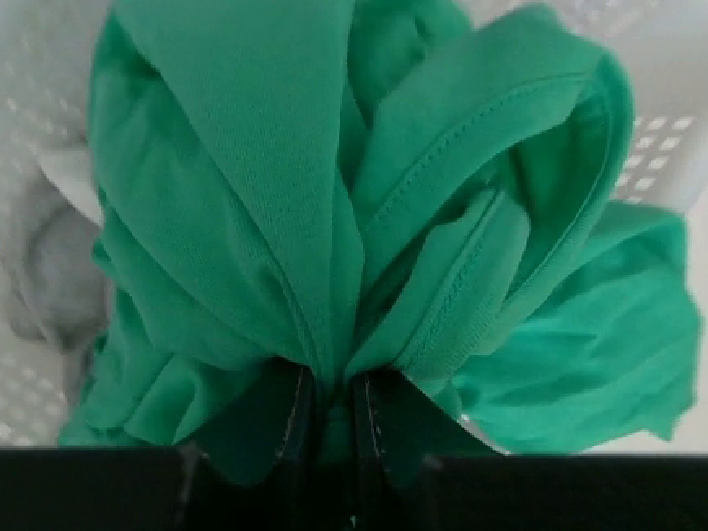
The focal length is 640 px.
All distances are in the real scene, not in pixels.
**Pixel 419,367 to pixel 603,354, how far?**
147 mm

**Does pixel 323,367 appear deeper in the image than pixel 603,354?**
no

**Please report the distance between the lens and pixel 458,448.**
77 mm

